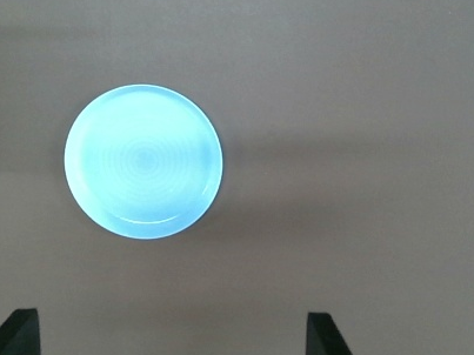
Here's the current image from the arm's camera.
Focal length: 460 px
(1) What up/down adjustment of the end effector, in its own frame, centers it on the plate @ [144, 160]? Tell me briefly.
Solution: Just 1.2 cm up.
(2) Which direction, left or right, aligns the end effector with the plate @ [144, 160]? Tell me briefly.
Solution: Left!
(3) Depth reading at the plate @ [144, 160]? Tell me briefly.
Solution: Maybe 54.8 cm.
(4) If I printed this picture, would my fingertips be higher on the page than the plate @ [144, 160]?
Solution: No.
